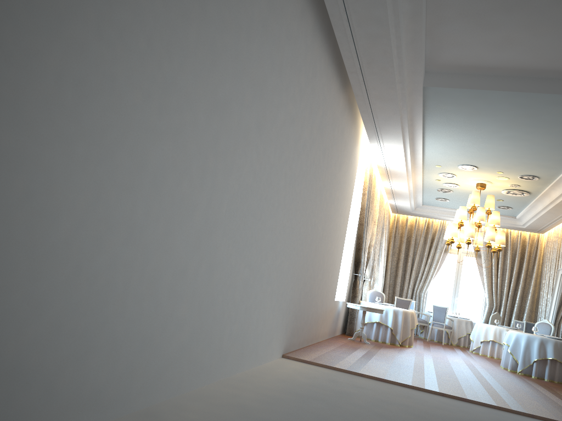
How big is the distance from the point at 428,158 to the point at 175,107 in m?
8.98

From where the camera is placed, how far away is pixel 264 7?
433 cm

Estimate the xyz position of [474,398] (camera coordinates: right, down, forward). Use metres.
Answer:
(2.38, 2.32, 5.98)

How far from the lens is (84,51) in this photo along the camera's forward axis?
2327mm

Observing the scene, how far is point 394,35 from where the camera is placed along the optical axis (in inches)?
232

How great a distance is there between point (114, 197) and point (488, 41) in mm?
5660

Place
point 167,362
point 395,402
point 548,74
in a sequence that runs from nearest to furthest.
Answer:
point 167,362 → point 395,402 → point 548,74

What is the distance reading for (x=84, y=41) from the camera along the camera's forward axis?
232 centimetres

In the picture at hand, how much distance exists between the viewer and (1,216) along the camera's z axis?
2.01 meters

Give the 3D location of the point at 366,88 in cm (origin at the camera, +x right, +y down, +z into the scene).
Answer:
(131, -186, 740)

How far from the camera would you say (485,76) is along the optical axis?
24.0 ft

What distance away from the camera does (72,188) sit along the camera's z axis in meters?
2.37

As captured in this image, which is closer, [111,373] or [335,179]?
[111,373]

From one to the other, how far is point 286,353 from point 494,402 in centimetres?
269

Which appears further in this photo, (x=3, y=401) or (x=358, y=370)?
(x=358, y=370)

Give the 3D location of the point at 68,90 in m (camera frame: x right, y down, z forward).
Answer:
(-0.99, -0.56, 2.26)

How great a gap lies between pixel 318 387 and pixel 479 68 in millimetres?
5146

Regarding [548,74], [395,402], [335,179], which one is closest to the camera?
[395,402]

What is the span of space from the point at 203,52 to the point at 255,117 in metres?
1.14

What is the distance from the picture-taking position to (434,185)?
13466mm

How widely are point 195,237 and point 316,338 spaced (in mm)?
5578

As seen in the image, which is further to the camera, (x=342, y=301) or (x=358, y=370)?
(x=342, y=301)

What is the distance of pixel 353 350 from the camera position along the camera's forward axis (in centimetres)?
861
